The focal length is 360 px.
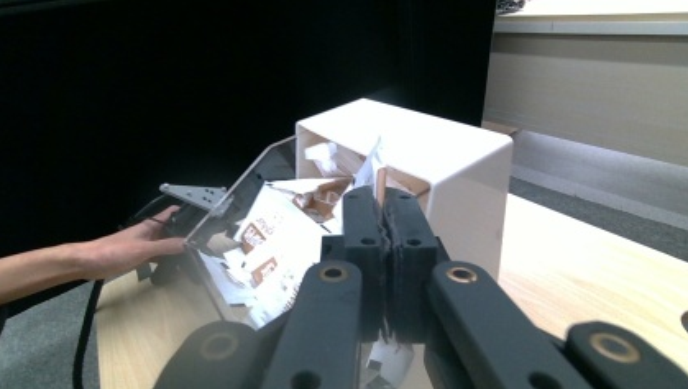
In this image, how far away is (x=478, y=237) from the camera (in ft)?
0.691

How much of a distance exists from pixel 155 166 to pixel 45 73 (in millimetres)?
233

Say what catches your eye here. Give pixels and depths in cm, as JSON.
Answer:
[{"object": "box", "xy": [440, 153], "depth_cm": 19.1}]

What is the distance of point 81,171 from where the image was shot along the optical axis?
66.4cm

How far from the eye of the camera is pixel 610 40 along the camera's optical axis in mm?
1306

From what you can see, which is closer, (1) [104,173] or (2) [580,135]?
(1) [104,173]

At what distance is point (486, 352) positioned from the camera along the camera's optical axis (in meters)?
0.052

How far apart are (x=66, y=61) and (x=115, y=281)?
1.255 ft

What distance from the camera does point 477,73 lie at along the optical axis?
1.338 metres

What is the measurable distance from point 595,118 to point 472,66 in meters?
0.612

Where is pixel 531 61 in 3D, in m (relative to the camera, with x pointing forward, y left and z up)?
(1.547, -0.817, 0.581)

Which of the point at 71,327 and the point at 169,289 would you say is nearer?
the point at 169,289

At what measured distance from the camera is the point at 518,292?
0.415 metres

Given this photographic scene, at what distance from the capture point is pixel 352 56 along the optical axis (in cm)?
95.7

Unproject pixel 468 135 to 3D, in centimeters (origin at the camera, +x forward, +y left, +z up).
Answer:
(20.6, -7.2, 3.4)

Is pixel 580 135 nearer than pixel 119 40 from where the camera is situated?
No

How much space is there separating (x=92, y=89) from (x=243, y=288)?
617mm

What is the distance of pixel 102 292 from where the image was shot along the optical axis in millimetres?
524
